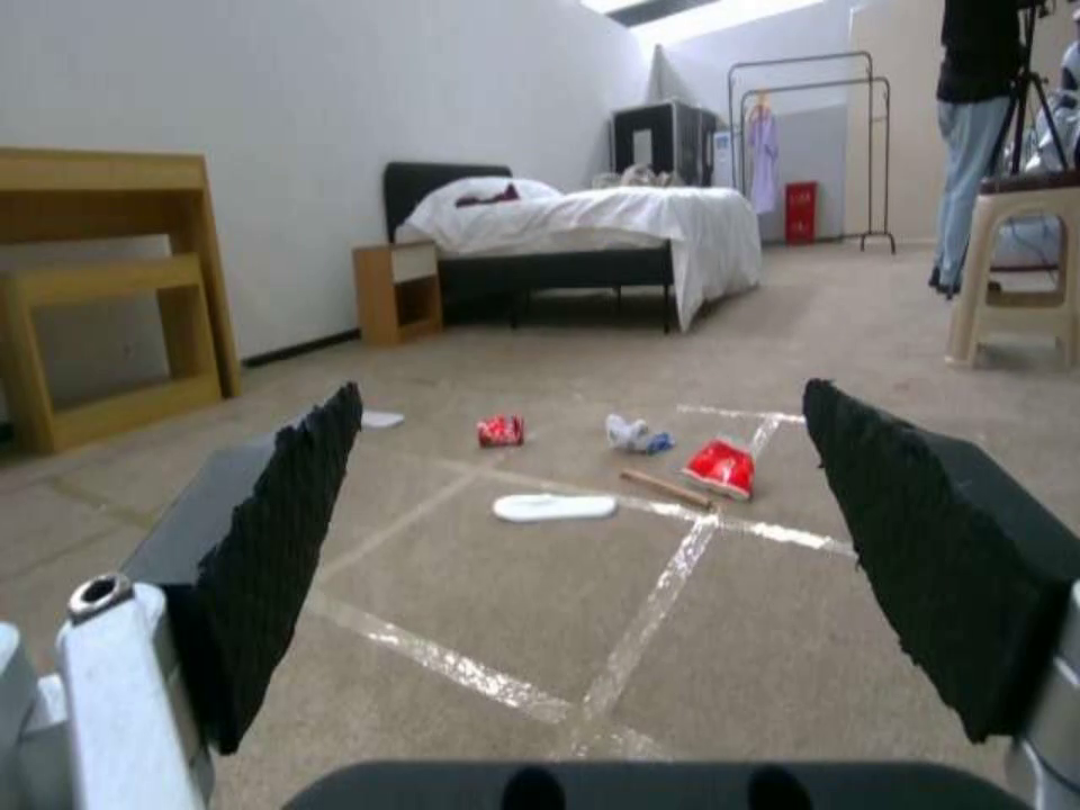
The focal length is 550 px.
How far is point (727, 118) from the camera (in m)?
6.57
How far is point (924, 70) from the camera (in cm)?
508.6
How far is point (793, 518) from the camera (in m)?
1.09
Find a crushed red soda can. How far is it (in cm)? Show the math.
Location: (501, 431)
Endpoints: (478, 432), (523, 429)
Apparent span = sqrt((523 - 478)^2 + (432 - 429)^2) = 45 px
Actual span: about 13.3 cm
Distance = focal length * actual span / apparent span = 550 * 13.3 / 45 = 162.6 cm
